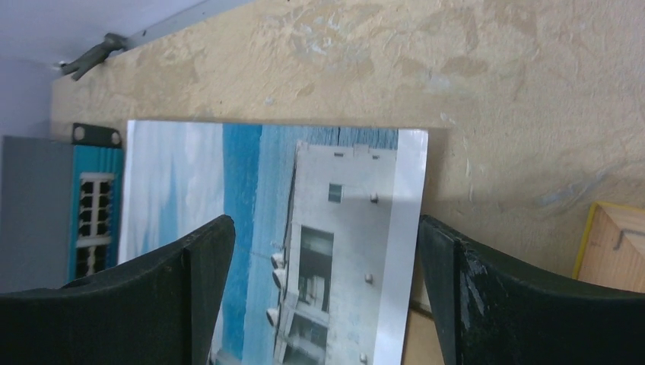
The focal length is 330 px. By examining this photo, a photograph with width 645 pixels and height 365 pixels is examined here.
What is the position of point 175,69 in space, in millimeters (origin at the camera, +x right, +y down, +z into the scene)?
(-131, -101, 279)

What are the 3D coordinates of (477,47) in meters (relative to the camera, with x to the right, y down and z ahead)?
(0.063, -0.059, 0.138)

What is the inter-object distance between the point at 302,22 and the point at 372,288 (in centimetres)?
15.7

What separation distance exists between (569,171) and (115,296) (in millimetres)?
144

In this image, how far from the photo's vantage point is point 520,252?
128 millimetres

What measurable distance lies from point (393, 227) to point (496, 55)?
86 millimetres

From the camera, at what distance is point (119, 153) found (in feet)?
1.08

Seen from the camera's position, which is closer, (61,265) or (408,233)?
(408,233)

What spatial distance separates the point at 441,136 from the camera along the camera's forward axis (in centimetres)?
14.7

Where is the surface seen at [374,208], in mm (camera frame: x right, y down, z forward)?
(23, 10, 163)

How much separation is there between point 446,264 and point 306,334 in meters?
0.11

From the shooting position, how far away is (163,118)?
288 millimetres

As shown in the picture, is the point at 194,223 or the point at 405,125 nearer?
the point at 405,125

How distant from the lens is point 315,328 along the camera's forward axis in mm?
184

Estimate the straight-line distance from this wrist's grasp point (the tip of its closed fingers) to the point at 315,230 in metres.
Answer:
0.04

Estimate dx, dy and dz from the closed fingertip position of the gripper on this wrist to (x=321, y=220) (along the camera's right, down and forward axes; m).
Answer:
(-0.002, 0.003, 0.034)

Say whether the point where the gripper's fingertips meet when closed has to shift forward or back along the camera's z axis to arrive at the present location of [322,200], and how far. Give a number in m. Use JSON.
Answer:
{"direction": "forward", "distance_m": 0.033}

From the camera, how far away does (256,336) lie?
21.2 centimetres

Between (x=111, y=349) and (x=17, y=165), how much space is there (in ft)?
1.65

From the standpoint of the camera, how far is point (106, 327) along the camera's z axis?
6.4 cm

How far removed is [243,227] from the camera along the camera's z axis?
223 millimetres

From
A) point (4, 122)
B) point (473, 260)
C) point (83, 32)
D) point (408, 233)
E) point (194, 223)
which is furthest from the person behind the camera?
point (4, 122)

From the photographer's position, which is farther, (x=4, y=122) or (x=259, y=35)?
(x=4, y=122)

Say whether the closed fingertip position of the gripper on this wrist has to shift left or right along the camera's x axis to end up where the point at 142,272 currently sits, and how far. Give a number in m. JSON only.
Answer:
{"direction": "left", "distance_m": 0.045}

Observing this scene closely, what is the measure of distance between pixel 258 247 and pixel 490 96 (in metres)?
0.16

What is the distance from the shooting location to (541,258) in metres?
0.12

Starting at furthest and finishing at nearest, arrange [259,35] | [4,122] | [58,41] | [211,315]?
1. [4,122]
2. [58,41]
3. [259,35]
4. [211,315]
